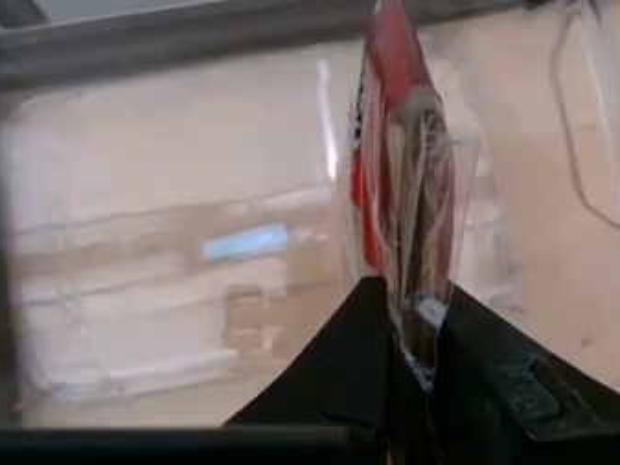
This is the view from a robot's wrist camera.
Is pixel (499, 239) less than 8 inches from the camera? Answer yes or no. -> No.
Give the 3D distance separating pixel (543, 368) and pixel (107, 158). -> About 10.0 inches.
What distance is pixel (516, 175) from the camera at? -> About 11.1 inches.
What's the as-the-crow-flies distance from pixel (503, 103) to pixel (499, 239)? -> About 2.6 inches.
